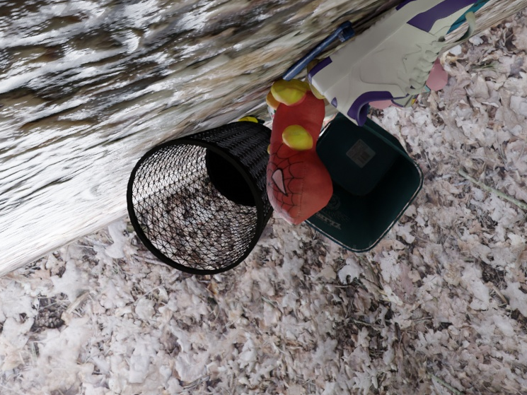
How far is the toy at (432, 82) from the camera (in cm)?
103.9
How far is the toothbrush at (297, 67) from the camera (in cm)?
81.9
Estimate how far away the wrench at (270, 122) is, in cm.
131.5
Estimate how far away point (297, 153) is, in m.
0.925
